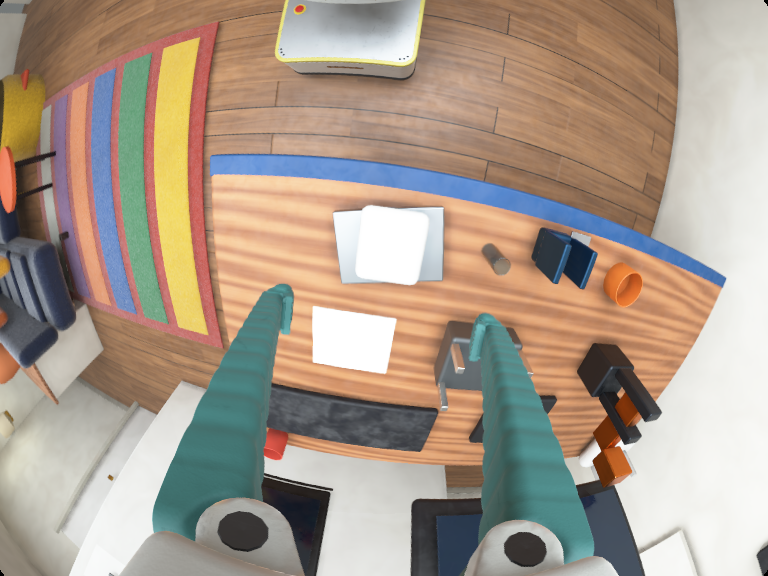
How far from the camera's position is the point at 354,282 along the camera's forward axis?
2.012 feet

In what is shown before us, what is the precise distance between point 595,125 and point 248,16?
70.70 inches

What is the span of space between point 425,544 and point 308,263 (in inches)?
27.16

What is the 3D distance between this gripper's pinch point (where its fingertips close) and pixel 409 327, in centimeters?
39.1

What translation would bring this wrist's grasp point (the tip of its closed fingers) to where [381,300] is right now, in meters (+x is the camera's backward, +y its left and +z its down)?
(-0.352, 0.005, -0.006)

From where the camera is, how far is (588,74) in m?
0.875

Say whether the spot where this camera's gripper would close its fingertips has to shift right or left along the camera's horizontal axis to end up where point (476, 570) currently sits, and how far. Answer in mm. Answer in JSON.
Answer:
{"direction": "right", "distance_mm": 17}

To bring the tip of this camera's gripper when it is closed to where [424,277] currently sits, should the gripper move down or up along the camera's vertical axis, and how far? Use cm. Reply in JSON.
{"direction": "up", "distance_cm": 5.6}

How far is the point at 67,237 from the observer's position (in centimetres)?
135.6

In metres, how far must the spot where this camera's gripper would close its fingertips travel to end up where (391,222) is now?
0.263

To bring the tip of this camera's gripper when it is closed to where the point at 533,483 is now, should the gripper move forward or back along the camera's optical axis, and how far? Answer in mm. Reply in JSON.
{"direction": "back", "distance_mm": 243}

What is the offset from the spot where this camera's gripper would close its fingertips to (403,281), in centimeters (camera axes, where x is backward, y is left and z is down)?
(-26.8, -4.0, -4.7)

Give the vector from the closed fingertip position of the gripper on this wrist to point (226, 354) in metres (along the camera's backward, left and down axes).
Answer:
(0.187, 0.070, -0.004)

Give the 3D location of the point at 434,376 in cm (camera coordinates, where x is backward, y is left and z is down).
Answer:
(-75.3, -13.8, 24.2)

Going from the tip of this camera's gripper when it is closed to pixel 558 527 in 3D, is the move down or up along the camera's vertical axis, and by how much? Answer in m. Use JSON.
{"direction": "down", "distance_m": 0.021}

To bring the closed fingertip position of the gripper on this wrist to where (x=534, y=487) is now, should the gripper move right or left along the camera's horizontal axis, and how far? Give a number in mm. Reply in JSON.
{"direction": "right", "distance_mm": 42}

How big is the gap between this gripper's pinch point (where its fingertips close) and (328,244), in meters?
0.343

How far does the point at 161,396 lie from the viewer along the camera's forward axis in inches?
85.49

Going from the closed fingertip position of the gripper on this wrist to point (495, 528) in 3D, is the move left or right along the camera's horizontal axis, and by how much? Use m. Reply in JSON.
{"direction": "right", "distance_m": 0.024}

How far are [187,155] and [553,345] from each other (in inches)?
70.25
